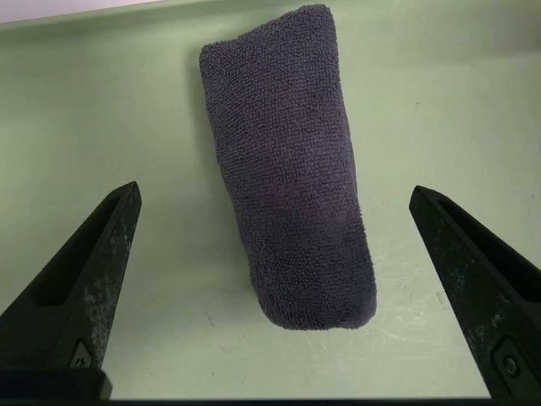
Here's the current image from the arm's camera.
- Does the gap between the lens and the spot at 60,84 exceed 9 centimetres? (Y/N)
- Y
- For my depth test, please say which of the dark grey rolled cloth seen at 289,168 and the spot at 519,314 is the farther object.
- the dark grey rolled cloth seen at 289,168
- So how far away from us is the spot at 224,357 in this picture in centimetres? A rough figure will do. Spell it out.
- seventeen centimetres
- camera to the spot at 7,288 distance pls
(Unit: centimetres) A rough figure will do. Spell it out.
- sixteen centimetres
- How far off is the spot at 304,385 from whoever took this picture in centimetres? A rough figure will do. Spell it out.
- eighteen centimetres
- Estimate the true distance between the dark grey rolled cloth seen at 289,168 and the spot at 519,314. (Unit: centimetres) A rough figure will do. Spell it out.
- eight centimetres
